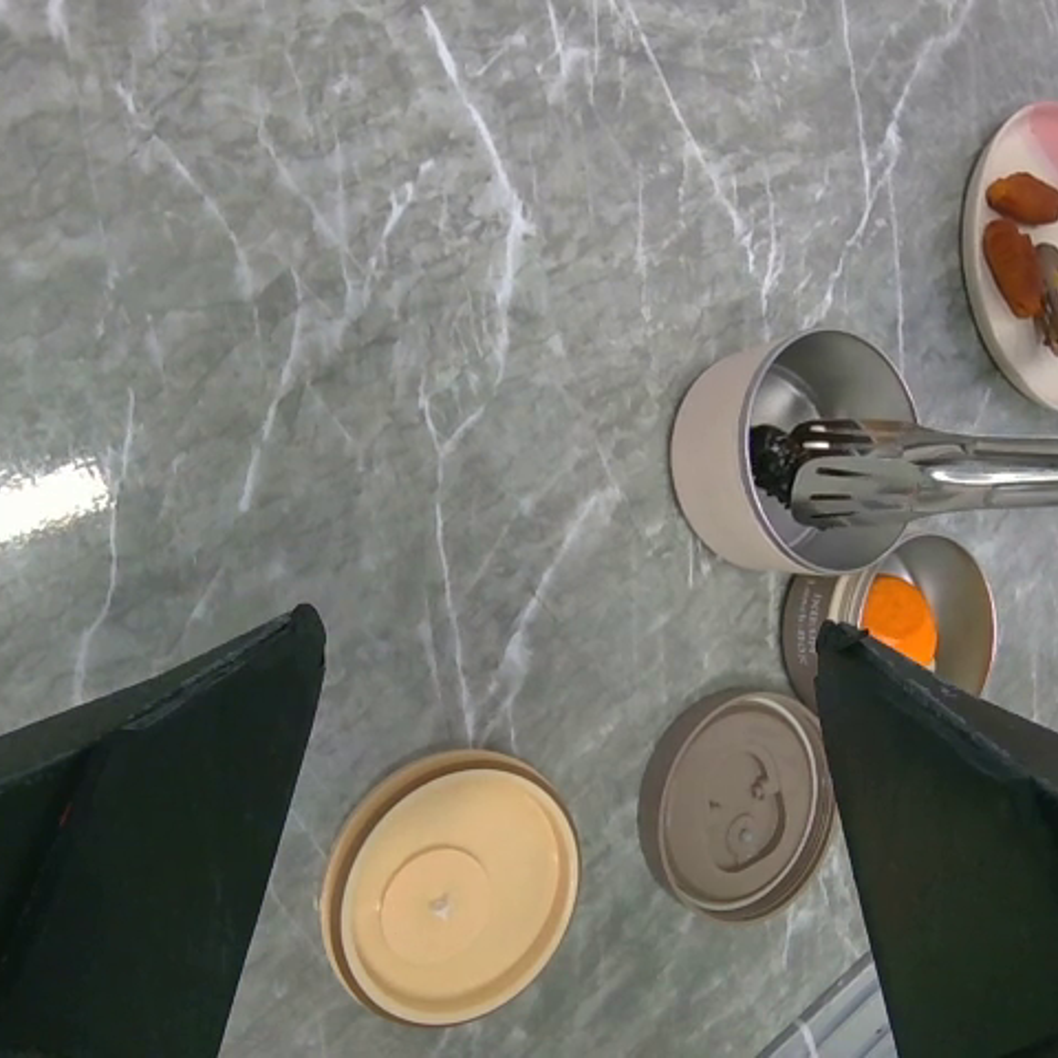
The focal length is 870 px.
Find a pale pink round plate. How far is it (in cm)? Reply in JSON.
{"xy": [1048, 142], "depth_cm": 57.9}
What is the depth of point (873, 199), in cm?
50.5
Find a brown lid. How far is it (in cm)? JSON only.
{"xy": [732, 803], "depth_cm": 44.0}
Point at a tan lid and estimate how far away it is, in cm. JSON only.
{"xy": [450, 893], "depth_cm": 36.0}
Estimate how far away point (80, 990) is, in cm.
8.3
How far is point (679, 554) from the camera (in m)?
0.432
